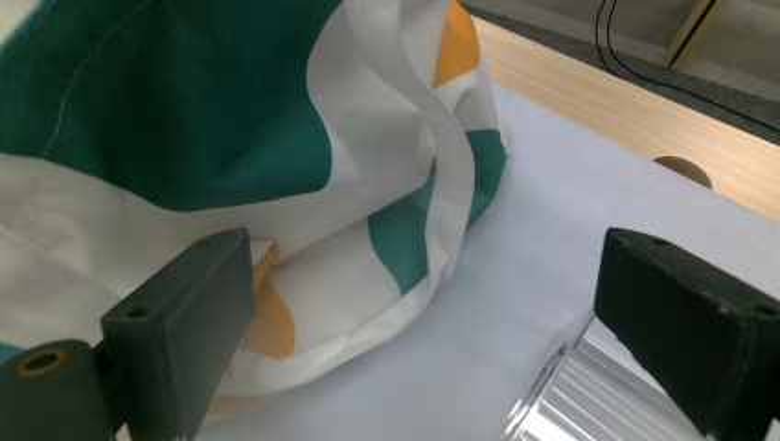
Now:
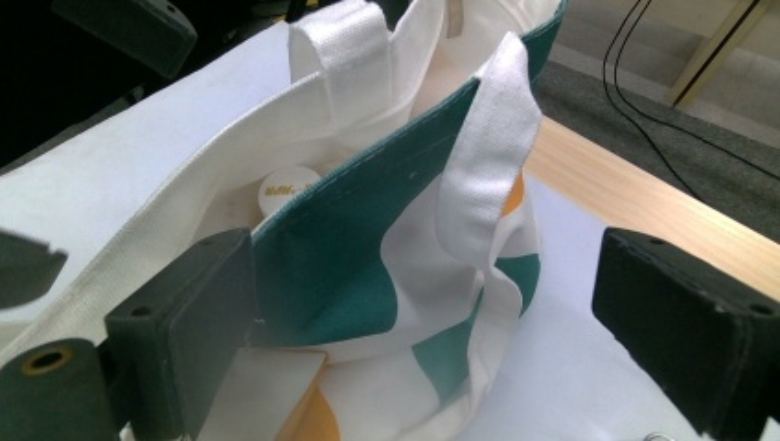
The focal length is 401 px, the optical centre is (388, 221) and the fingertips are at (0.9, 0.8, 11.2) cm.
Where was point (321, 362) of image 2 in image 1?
[267, 248]
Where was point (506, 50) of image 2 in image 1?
out of view
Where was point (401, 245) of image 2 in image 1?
[330, 84]
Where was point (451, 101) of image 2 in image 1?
out of view
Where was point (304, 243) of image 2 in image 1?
[196, 30]
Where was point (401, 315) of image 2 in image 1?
[337, 163]
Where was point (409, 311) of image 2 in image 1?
[346, 161]
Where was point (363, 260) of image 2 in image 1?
[287, 95]
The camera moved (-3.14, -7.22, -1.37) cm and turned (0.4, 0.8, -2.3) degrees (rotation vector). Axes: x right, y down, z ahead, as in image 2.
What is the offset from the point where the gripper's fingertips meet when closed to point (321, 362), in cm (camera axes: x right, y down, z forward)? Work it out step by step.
In image 1: (267, 248)
Lens distortion: small
With the camera's turn undone = (267, 248) rotated by (-0.4, -0.8, 2.3) degrees = (260, 246)
Shift in y = 246 − 362 = -116 px
Pixels from centre = 246 − 221 = 25 px
Depth = (focal length × move down − pixels from centre × move ahead) ÷ shift = (401 × (-7.22) − 25 × (-1.37)) ÷ (-116) = (-2895.22 − (-34.25)) ÷ (-116) = -2860.97 ÷ (-116) = 24.7 cm
Right of the camera = (x − centre x) × depth ÷ focal length = (321 − 388) × 24.7 ÷ 401 = -4.1 cm
Down from the camera = (y − centre y) × depth ÷ focal length = (362 − 221) × 24.7 ÷ 401 = 8.7 cm
Offset = (right, down, depth) − fingertips = (-4.1, 8.7, 24.7) − (0.9, 0.8, 11.2) = (-5.0, 7.9, 13.5) cm
Between the fingers? no
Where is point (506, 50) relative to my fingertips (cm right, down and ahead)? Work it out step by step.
In image 1: out of view, so can't triangulate
Depth by eye ≈ 13.4 cm
Right of the camera = (x − centre x) × depth ÷ focal length = (506 − 388) × 13.4 ÷ 401 = 3.9 cm
Down from the camera = (y − centre y) × depth ÷ focal length = (50 − 221) × 13.4 ÷ 401 = -5.7 cm
Offset = (right, down, depth) − fingertips = (3.9, -5.7, 13.4) − (0.9, 0.8, 11.2) = (3.0, -6.5, 2.2) cm
Between the fingers? no
